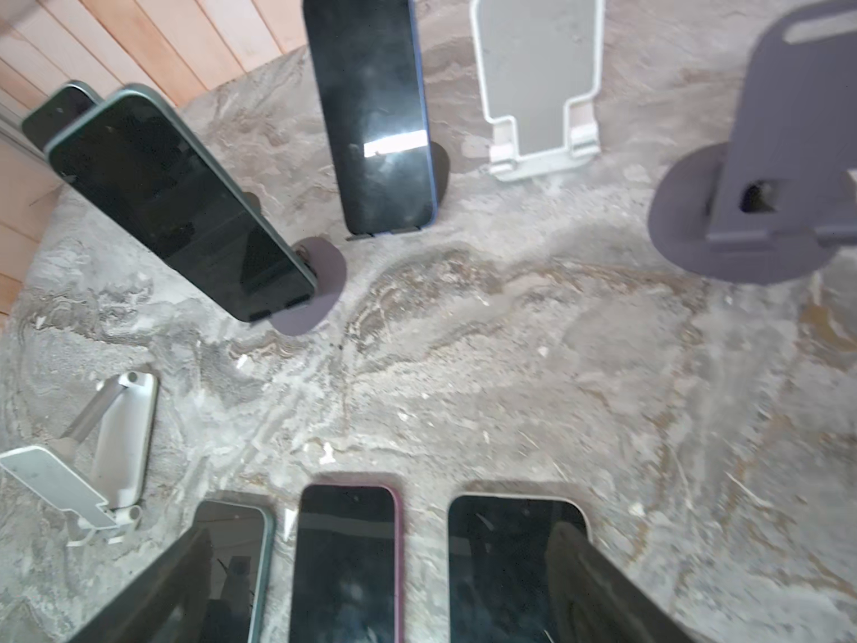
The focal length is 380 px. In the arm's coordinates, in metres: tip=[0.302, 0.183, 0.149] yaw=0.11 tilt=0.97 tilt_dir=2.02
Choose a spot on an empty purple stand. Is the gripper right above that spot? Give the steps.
Empty purple stand: at (821, 146)
Going straight down, the gripper lands at: (479, 525)
Offset right in the picture ≈ 0.157 m
Offset up in the picture ≈ 0.126 m
Picture right, in the arm's axes = (cos(yaw), sin(yaw)) = (cos(0.11), sin(0.11)) = (0.994, 0.110)
Picture up, in the arm's axes = (-sin(yaw), cos(yaw)) = (-0.110, 0.994)
Move = offset right * picture right + offset up * picture up = 0.157 * (0.994, 0.110) + 0.126 * (-0.110, 0.994) = (0.142, 0.143) m
Target = tip + move = (0.302, 0.183) + (0.142, 0.143) = (0.444, 0.326) m
Distance to move = sqrt(0.142^2 + 0.143^2) = 0.202 m
Lined up (within 0.02 m)? 0.202 >= 0.02, so no
